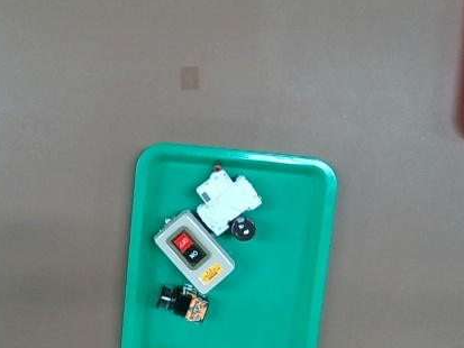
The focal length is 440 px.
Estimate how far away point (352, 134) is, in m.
0.586
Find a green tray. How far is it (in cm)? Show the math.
Location: (264, 313)
Endpoints: (128, 261), (325, 280)
Size in pixels = sqrt((325 - 128)^2 + (280 - 261)^2) = 198 px
Real size ≈ 26.2 cm
Depth = focal length * real size / size in pixels = 440 * 26.2 / 198 = 58.2 cm
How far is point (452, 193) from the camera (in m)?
0.596
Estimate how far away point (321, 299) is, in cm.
58.1
